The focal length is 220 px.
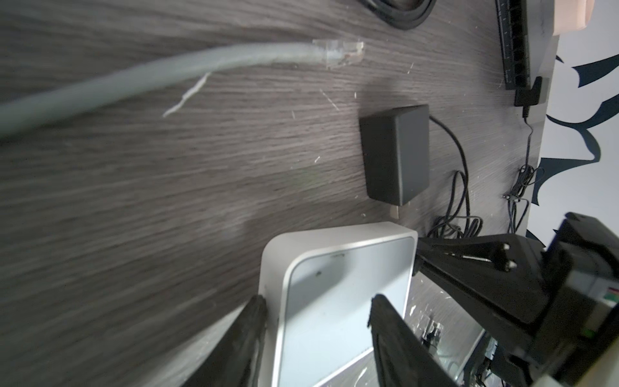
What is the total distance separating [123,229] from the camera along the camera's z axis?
7.1 cm

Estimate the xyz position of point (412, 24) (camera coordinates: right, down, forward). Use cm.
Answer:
(6.1, -9.6, 13.8)

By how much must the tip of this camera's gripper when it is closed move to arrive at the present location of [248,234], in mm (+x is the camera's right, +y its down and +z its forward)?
(-30, -30, 4)

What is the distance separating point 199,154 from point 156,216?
0.03m

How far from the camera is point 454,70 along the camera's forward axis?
19.1cm

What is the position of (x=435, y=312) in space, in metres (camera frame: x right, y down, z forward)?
(0.137, 0.138, 0.250)

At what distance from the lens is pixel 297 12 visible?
0.10m

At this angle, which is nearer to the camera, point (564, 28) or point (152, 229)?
point (152, 229)

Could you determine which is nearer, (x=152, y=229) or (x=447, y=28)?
(x=152, y=229)

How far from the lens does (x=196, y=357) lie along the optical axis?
0.302ft

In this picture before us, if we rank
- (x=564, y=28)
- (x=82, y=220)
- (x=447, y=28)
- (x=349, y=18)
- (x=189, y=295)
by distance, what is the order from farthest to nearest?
(x=564, y=28) > (x=447, y=28) > (x=349, y=18) > (x=189, y=295) > (x=82, y=220)

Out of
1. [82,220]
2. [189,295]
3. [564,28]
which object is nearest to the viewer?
[82,220]

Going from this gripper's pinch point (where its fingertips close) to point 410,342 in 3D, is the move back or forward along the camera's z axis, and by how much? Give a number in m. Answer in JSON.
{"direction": "back", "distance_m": 0.028}

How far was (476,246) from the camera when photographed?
0.561 ft

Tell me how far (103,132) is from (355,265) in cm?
10.6

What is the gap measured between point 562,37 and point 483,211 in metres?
0.49

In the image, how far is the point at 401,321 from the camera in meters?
0.07

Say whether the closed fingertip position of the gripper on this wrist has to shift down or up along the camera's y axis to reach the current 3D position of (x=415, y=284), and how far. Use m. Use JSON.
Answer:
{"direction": "down", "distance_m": 0.039}

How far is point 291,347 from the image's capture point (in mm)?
91

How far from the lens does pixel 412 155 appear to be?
123mm

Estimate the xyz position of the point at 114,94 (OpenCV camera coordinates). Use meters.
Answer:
(-0.057, -0.024, 0.061)

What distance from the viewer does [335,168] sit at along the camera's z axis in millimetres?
124

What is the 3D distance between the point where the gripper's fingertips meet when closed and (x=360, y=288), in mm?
28

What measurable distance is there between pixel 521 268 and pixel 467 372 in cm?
34.9

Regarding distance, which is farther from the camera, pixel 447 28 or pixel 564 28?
pixel 564 28

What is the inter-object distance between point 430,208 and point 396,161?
0.11 metres

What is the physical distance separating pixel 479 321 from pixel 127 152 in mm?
208
